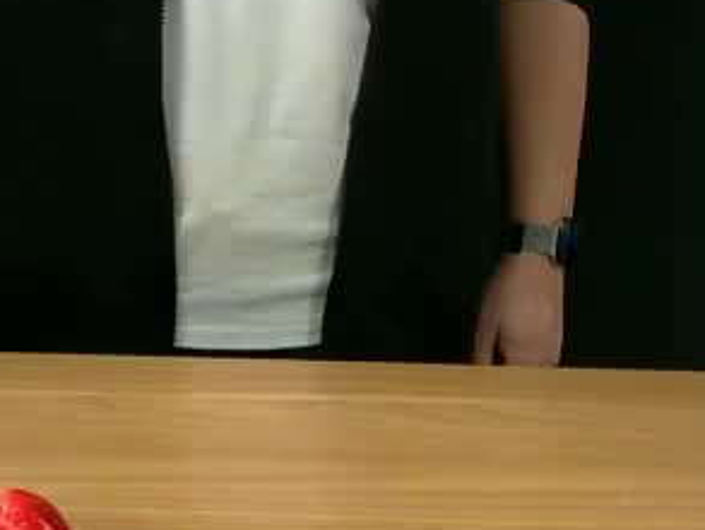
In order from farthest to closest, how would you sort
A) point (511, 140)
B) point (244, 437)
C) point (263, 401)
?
point (511, 140) → point (263, 401) → point (244, 437)

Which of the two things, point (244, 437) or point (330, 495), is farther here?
point (244, 437)

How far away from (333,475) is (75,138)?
0.980 feet

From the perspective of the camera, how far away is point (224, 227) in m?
0.67

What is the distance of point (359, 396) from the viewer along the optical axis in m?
0.58

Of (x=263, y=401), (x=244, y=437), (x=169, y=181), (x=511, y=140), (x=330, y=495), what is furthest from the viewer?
(x=511, y=140)

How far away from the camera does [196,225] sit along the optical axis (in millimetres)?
665

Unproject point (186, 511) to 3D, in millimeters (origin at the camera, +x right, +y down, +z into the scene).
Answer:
(-83, 123, 450)

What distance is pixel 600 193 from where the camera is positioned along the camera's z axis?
83.5 centimetres

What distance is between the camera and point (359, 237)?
2.208 ft

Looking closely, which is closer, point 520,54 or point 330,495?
point 330,495

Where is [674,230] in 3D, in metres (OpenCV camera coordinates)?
(0.282, -0.028, 0.850)

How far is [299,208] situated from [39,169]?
180 millimetres

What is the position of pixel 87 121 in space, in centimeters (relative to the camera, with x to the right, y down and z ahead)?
(-17.6, -9.4, 62.9)

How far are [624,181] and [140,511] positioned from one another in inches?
21.49

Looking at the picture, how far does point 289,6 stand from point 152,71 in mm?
98

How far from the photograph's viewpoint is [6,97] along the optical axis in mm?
626

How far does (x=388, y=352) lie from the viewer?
0.70 meters

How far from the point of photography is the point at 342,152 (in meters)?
0.66

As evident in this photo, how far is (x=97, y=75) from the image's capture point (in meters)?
0.62

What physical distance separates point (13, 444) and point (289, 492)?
16.3cm

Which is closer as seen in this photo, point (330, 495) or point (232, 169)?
point (330, 495)

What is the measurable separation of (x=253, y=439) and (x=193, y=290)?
18.4cm
